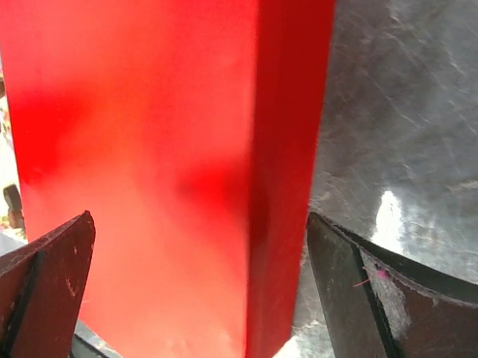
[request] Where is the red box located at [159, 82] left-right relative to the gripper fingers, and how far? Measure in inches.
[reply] Left: 0.6 in.
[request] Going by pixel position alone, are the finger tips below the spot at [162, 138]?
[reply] Yes.
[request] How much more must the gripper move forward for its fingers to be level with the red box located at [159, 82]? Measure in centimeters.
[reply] Approx. 4.1 cm.
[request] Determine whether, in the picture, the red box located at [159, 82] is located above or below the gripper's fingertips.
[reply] Above.
